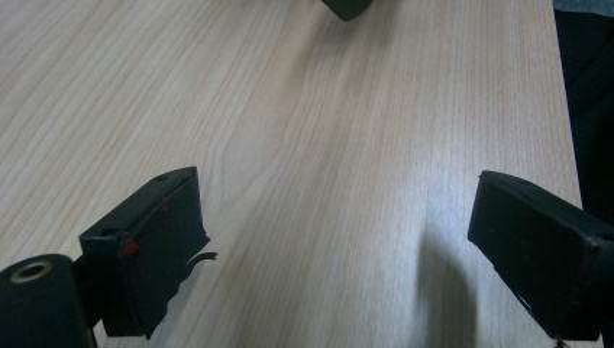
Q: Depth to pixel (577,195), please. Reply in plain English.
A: From the lens, pixel (577,195) is about 11.6 cm away.
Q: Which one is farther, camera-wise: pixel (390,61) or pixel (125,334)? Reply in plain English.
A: Comparing pixel (125,334) and pixel (390,61), the more distant object is pixel (390,61).
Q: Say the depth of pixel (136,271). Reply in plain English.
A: Looking through the camera, pixel (136,271) is about 6.3 cm away.
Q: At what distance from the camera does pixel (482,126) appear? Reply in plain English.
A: From where the picture was taken, pixel (482,126) is about 13.3 cm away.
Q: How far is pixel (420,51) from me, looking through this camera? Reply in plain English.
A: The depth of pixel (420,51) is 15.6 cm.
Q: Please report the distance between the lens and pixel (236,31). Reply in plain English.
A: The photo places pixel (236,31) at a depth of 17.0 cm.
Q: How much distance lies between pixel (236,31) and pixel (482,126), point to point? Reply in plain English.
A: The actual distance between pixel (236,31) and pixel (482,126) is close to 13.2 cm.
